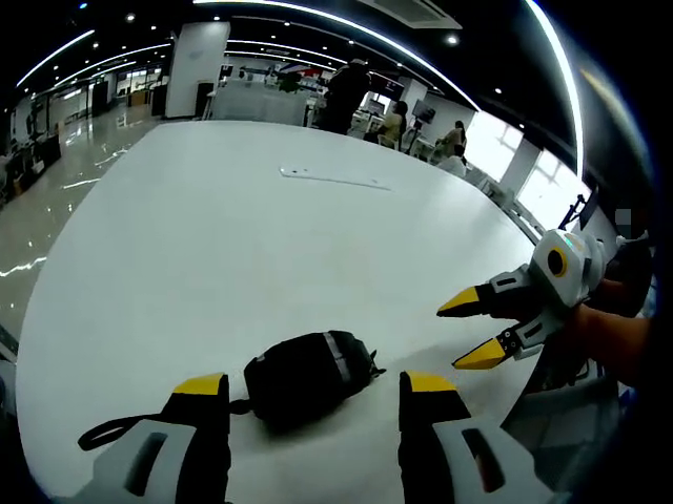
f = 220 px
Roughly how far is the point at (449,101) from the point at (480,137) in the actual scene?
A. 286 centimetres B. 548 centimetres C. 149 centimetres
C.

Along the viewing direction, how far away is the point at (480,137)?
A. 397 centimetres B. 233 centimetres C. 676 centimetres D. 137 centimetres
A.

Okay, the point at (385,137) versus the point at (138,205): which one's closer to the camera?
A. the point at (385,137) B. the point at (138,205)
B.

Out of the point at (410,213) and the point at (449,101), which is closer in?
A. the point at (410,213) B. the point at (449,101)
A.

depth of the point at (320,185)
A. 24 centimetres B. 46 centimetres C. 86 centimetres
B.

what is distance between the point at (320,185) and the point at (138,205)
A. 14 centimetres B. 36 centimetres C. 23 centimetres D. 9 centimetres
B.

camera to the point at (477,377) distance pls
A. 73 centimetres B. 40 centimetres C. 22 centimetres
C.

